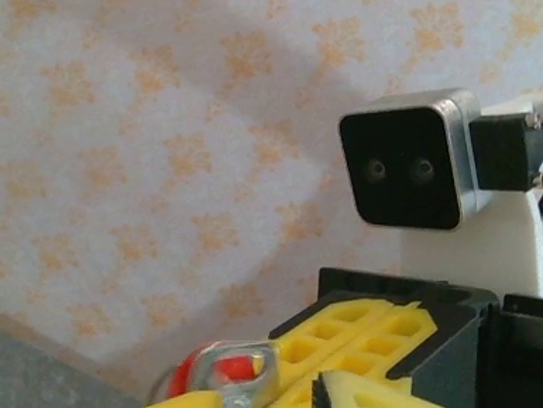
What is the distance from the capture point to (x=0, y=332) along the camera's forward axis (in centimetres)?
62.6

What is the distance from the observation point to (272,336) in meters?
0.166

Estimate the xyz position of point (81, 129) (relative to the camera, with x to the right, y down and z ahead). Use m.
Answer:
(-0.205, -0.080, 0.590)

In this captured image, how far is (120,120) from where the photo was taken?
58.6 centimetres

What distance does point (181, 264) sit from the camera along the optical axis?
645 millimetres

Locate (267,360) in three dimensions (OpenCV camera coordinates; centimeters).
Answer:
(-0.1, 4.0, 14.2)

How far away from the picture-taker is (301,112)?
0.579 meters

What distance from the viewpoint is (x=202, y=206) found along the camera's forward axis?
0.619 meters

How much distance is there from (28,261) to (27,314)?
7.3 centimetres

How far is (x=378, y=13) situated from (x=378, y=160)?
1.311 feet

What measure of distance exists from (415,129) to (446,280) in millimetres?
59

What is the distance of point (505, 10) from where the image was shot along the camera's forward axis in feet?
1.757

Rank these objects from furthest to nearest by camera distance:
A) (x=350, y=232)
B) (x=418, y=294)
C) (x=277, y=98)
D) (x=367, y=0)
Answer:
(x=350, y=232) > (x=277, y=98) > (x=367, y=0) > (x=418, y=294)

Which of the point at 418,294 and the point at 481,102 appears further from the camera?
the point at 481,102

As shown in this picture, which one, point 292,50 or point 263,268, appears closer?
point 292,50

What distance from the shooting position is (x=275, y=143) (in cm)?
59.1

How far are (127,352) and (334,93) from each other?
1.322 feet

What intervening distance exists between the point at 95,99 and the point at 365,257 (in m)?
0.345

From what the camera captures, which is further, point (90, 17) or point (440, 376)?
point (90, 17)

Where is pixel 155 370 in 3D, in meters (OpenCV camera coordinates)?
(-0.146, 0.209, 0.697)

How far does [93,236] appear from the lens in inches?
24.99

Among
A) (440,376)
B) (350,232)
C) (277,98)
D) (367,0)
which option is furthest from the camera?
(350,232)

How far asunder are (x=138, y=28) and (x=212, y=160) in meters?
0.154
